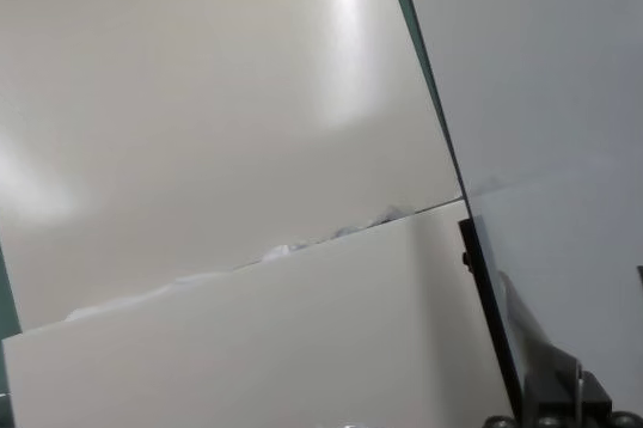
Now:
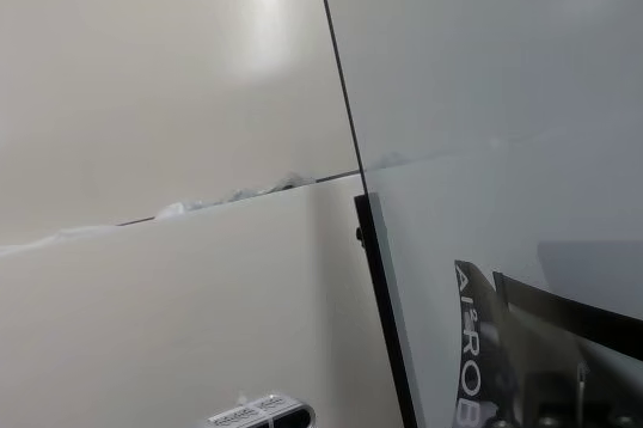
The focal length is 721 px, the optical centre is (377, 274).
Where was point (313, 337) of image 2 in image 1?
[425, 366]
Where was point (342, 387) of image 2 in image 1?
[458, 416]
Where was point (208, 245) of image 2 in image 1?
[315, 282]
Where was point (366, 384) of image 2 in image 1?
[482, 411]
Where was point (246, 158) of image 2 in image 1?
[344, 197]
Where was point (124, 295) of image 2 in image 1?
[239, 337]
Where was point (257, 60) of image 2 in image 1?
[348, 102]
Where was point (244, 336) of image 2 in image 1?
[356, 370]
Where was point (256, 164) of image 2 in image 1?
[353, 202]
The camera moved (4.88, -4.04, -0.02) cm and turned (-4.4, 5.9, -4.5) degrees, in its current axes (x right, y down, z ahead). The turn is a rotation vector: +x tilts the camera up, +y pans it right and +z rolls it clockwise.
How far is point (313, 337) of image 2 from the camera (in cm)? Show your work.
Same point in image 1: (425, 366)
Lens distortion: small
With the camera's turn undone = (425, 366) rotated by (4.4, -5.9, 4.5) degrees = (345, 311)
Disparity in x = 345 - 313 = 32 px
Pixels from centre = 345 - 377 = -32 px
Depth = (focal length * move right - pixels from centre * move ahead) / disparity = (721 * 4.88 - (-32) * (-0.02)) / 32 = (3518.48 - 0.64) / 32 = 3517.84 / 32 = 109.9 cm
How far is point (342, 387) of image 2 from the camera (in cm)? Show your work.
Same point in image 1: (458, 416)
Lens distortion: small
With the camera's turn undone = (458, 416) rotated by (4.4, -5.9, 4.5) degrees = (374, 362)
Disparity in x = 374 - 342 = 32 px
Pixels from centre = 374 - 377 = -3 px
Depth = (focal length * move right - pixels from centre * move ahead) / disparity = (721 * 4.88 - (-3) * (-0.02)) / 32 = (3518.48 - 0.06) / 32 = 3518.42 / 32 = 110.0 cm
